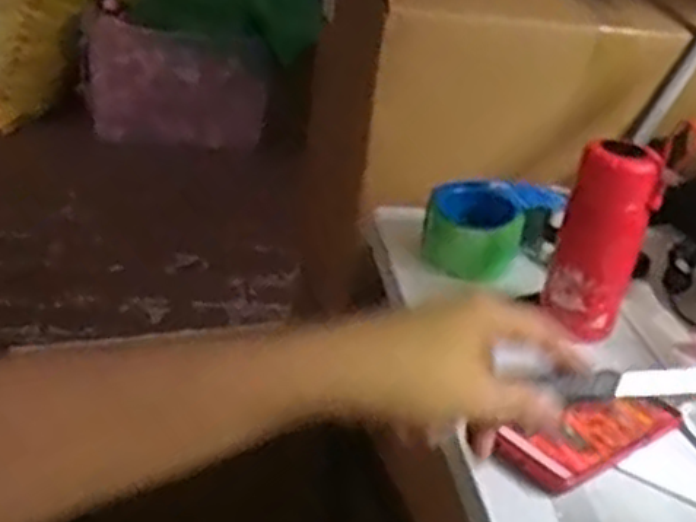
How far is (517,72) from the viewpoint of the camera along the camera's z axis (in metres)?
1.148

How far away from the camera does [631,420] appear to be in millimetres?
775

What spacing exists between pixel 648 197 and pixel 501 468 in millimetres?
290

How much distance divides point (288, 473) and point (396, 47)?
501 millimetres

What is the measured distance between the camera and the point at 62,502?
15.50 inches

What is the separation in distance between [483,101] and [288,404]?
32.18 inches

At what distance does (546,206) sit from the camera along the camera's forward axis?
101.5 cm

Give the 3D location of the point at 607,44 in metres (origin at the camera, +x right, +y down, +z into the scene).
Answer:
(0.297, -0.247, 1.127)

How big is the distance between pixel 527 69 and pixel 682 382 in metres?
0.685

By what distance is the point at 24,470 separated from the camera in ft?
1.233

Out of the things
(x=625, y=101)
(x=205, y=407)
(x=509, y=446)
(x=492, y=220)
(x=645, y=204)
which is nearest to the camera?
(x=205, y=407)

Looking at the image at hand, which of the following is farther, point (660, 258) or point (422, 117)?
point (422, 117)

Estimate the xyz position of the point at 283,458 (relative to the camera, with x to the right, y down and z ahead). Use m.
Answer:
(-0.073, 0.225, 1.101)

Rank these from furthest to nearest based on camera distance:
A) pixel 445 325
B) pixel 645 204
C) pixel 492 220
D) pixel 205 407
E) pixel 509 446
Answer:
1. pixel 492 220
2. pixel 645 204
3. pixel 509 446
4. pixel 445 325
5. pixel 205 407

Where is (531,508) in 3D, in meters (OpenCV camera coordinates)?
(0.127, 0.171, 0.674)

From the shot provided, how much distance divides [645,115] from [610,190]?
1.277 ft

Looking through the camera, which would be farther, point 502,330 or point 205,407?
point 502,330

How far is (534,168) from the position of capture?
1209 mm

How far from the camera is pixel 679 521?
68.9 cm

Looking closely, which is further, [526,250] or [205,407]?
[526,250]

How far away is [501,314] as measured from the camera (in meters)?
0.456

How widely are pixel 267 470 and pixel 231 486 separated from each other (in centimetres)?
4.5

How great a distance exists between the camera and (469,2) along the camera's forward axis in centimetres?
131.1
